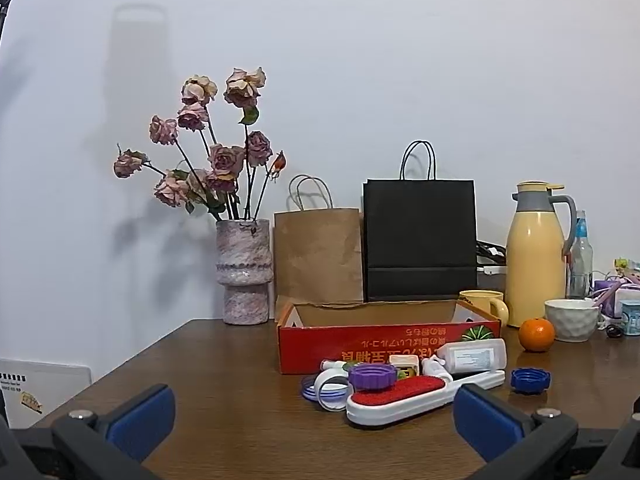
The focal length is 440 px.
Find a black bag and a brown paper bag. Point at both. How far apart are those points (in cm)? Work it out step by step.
Black bag: pixel (421, 241), depth ≈ 96.6 cm
Brown paper bag: pixel (316, 244), depth ≈ 102.7 cm
Offset across the image ≈ 23.5 cm
Depth offset = 102.7 - 96.6 = 6.1 cm
Distance = √(offset across the image² + depth offset²) = √(23.5² + 6.1²) = 24.3 cm
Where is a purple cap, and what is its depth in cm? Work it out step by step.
Position in the image: (365, 376)
Opposite edges: (348, 377), (397, 377)
Apparent size = 397 - 348 = 49 px
Physical size ≈ 5.3 cm
Depth = focal length · physical size / apparent size = 440 · 5.3 / 49 = 47.6 cm
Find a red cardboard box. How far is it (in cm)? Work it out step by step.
Position in the image: (371, 332)
Opposite edges: (278, 339), (499, 334)
Apparent size = √((499 - 278)² + (339 - 334)²) = 221 px
Physical size ≈ 32.7 cm
Depth = focal length · physical size / apparent size = 440 · 32.7 / 221 = 65.1 cm
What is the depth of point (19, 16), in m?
1.047
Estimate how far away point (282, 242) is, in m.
1.053
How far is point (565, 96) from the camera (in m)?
1.023
